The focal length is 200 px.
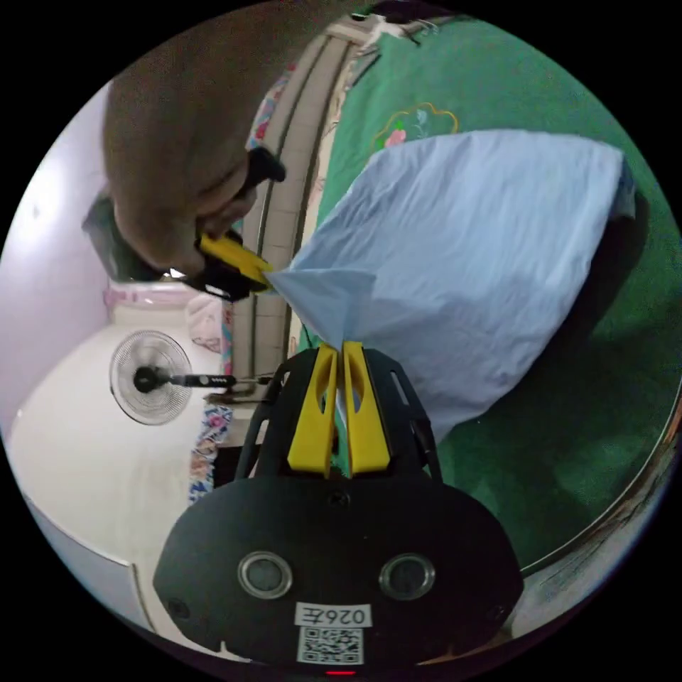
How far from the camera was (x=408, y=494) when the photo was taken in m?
0.05

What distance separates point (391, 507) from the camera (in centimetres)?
4.4

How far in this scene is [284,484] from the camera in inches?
1.96

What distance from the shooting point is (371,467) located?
2.44 inches
